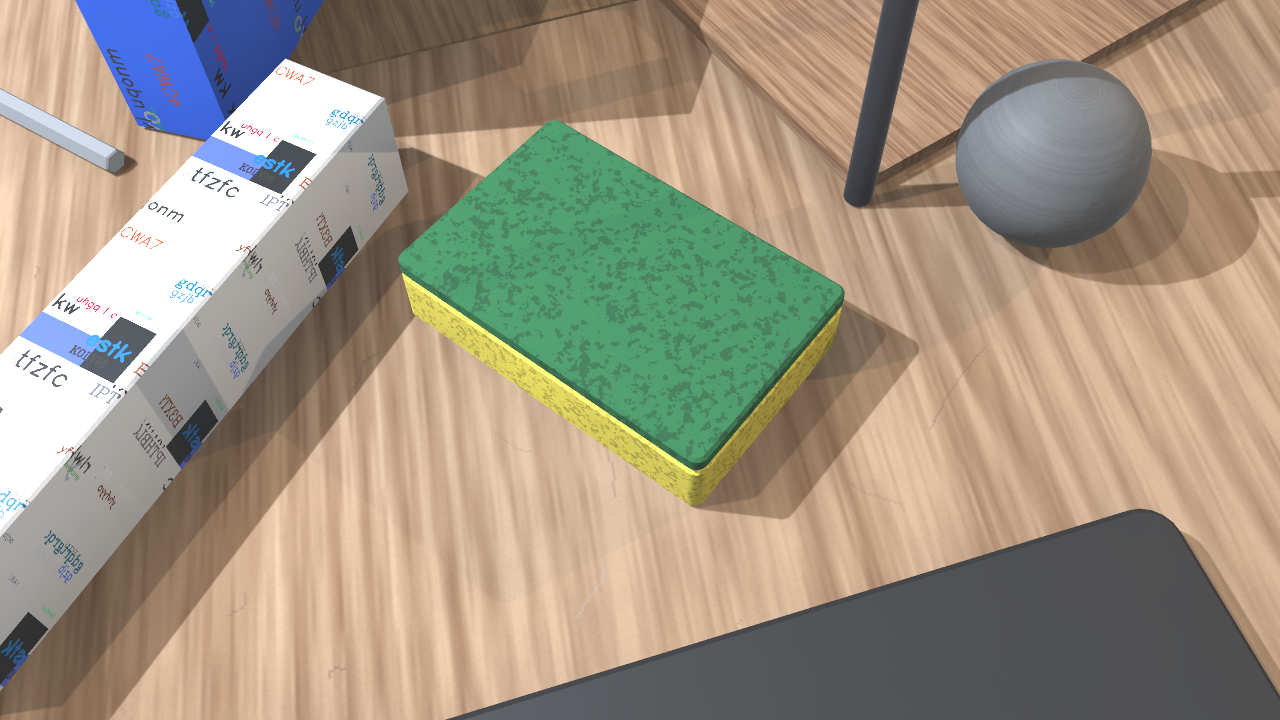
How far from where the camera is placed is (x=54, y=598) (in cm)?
31.5

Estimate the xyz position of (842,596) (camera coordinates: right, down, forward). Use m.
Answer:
(0.054, 0.063, 0.324)

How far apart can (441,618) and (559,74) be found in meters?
0.203

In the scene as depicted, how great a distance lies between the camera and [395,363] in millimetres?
365

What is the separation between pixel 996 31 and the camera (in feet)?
1.413

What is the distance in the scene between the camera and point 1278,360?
0.363 m

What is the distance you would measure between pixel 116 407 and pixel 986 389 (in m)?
0.241

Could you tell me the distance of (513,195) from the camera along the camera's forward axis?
0.364 metres

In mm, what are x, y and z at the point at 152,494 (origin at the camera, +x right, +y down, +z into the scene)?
(-136, 37, 337)

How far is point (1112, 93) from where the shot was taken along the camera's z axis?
0.348 m

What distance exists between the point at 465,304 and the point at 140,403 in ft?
0.293

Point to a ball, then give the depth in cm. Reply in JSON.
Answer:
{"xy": [1053, 153], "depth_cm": 34.4}

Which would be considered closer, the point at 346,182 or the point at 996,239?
the point at 346,182

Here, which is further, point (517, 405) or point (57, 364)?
point (517, 405)

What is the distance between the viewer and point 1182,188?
0.400m

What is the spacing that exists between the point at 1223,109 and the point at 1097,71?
0.095 meters

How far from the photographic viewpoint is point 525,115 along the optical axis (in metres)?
0.420

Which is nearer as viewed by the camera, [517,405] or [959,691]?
[959,691]
